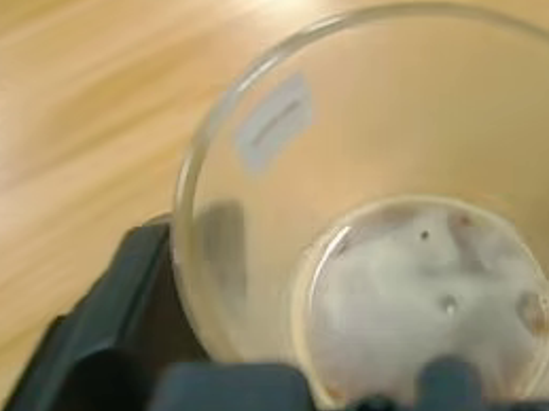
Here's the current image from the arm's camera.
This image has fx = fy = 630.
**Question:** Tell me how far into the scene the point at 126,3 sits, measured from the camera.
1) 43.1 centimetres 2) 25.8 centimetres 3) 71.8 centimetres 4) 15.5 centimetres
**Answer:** 2)

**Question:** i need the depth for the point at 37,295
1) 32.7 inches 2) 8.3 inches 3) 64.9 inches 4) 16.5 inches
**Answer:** 2)

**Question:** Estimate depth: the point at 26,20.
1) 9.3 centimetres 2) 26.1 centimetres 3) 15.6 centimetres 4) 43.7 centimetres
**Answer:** 2)

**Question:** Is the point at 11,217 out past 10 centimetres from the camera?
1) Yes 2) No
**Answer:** 1)

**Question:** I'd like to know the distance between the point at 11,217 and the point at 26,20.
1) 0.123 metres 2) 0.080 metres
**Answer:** 2)

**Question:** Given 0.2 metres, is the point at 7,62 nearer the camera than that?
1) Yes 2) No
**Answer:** 2)

